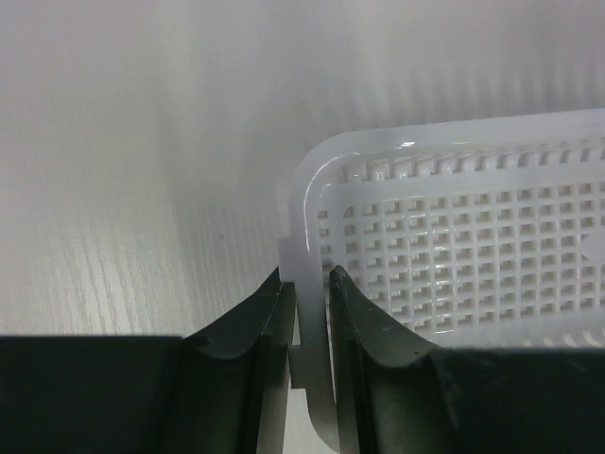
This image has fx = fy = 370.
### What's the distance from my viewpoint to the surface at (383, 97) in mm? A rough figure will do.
about 150 mm

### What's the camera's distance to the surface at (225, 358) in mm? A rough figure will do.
about 42 mm

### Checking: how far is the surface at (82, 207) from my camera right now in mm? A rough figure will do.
about 144 mm

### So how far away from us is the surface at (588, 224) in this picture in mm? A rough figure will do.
about 160 mm

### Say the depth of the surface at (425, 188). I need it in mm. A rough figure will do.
about 147 mm

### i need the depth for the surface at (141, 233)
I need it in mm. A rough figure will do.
about 147 mm

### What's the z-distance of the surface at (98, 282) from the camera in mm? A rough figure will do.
about 148 mm

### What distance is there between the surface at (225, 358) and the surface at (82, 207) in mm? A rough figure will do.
about 131 mm

